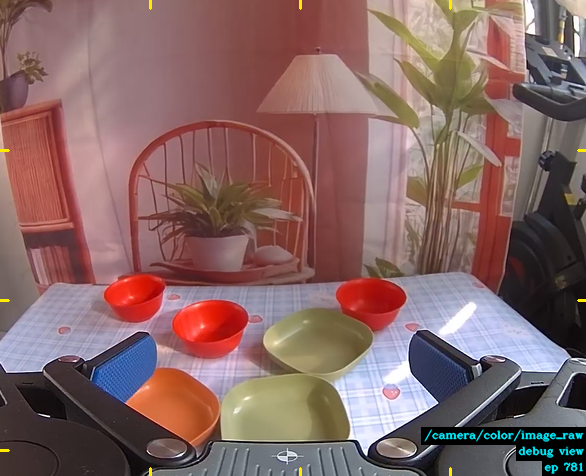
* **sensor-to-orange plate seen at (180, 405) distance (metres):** 0.468
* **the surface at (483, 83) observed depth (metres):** 0.746
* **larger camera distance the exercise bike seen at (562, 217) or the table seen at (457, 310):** exercise bike
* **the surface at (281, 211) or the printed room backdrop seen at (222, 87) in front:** printed room backdrop seen at (222, 87)
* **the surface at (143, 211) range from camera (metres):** 0.829
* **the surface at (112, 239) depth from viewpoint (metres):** 0.854
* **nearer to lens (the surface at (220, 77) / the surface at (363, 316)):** surface at (363, 316)
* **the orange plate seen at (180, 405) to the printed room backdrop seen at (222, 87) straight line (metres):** 0.586
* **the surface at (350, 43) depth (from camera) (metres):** 0.708
